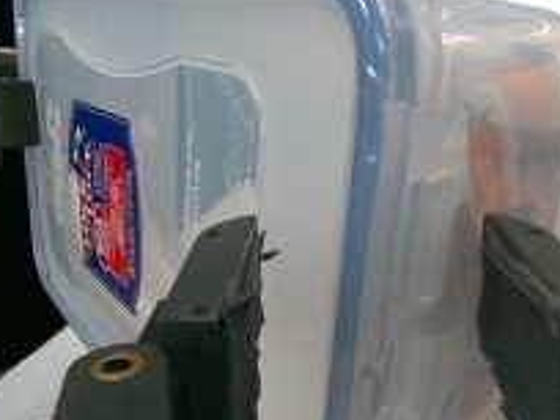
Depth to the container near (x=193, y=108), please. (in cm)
Approximately 14.7 cm.

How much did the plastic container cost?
Can't tell from the photo.

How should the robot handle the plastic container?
Grip it firmly but gently by its sides, keeping it level so the contents don't shift or spill.

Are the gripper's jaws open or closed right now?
They're open.

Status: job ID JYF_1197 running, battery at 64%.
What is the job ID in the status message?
The job ID is JYF_1197.

